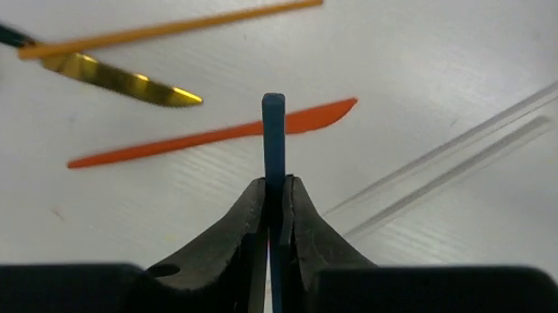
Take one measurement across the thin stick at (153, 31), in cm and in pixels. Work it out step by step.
Physical size: about 19.3 cm
Edge pixels: (18, 55), (322, 2)
Size in pixels = sqrt((322 - 18)^2 + (55 - 2)^2) = 309 px
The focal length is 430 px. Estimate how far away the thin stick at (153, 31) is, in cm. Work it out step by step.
Depth = focal length * physical size / size in pixels = 430 * 19.3 / 309 = 26.9 cm
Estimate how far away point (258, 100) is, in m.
0.266
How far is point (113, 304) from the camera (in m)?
0.031
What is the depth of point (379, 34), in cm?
25.5
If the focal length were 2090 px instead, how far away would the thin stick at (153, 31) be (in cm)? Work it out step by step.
Depth = focal length * physical size / size in pixels = 2090 * 19.3 / 309 = 130.5 cm
